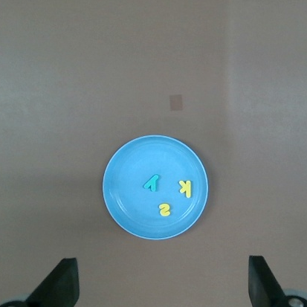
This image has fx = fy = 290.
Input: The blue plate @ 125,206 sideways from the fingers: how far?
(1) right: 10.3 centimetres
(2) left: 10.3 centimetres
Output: 2
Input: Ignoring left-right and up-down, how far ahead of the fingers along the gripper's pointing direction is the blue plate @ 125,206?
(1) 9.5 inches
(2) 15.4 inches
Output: 2
